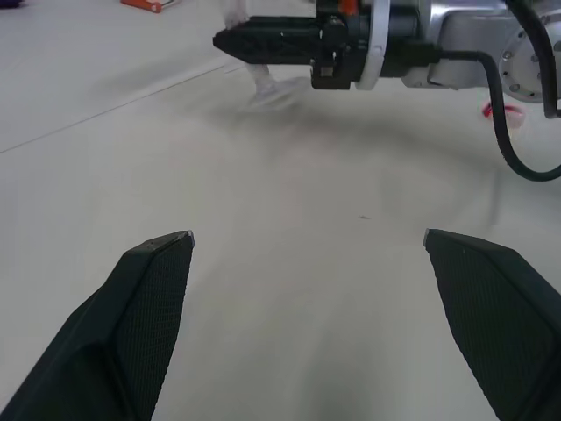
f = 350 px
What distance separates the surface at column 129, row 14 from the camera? I'd say 47 cm.
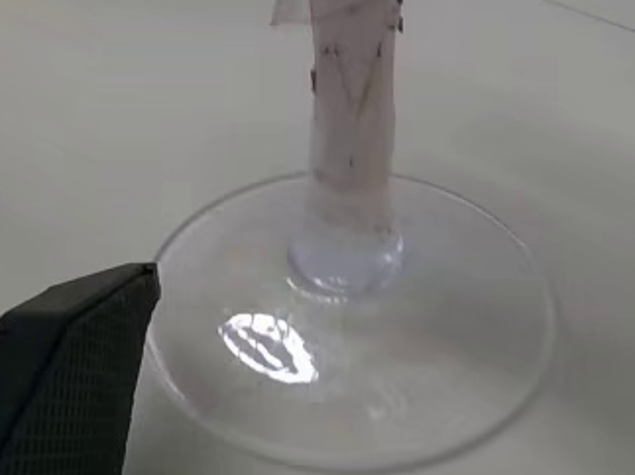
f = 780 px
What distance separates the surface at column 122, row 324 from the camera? I'd say 9 cm.
